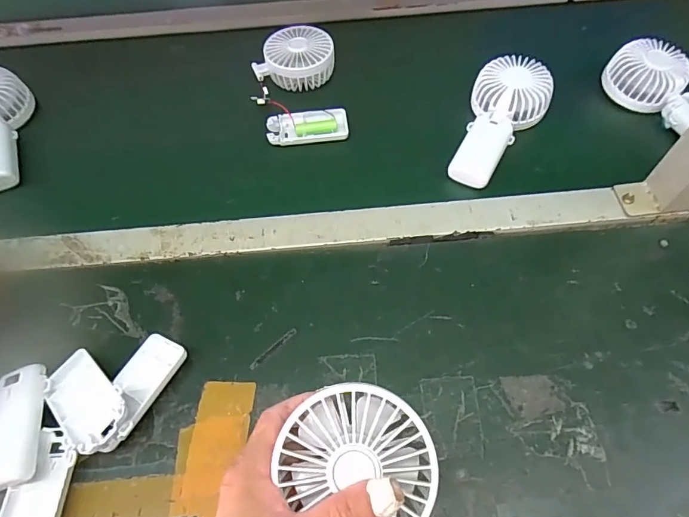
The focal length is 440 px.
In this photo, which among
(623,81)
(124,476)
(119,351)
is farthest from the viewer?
(623,81)

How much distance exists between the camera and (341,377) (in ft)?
1.235

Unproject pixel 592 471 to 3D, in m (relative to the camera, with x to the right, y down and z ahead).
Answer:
(0.187, 0.161, 0.330)

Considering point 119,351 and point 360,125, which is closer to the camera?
point 119,351

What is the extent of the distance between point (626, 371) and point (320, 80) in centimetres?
45.8

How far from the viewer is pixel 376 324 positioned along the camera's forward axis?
15.84 inches

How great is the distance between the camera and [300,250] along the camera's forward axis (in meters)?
0.438

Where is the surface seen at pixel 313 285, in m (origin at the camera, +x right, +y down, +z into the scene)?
(-0.030, 0.026, 0.422)

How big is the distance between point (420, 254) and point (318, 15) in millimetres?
424

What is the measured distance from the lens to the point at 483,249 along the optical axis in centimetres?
43.8

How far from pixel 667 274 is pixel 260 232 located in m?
0.396

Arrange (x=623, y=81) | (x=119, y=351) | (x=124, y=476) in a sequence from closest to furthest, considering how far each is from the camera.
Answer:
(x=124, y=476)
(x=119, y=351)
(x=623, y=81)

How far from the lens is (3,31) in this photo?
63.2 centimetres

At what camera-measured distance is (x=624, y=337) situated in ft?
1.264

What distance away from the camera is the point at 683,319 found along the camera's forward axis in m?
0.392

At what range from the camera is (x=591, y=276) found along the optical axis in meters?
0.416

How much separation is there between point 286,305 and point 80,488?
8.36 inches

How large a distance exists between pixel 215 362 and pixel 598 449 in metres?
0.319

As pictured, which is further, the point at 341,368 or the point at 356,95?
the point at 356,95

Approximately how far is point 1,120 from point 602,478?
71.4 centimetres

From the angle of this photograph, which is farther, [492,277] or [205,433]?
[492,277]

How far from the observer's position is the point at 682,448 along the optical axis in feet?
1.097

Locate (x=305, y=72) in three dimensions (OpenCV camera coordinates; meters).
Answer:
(-0.049, -0.232, 0.546)
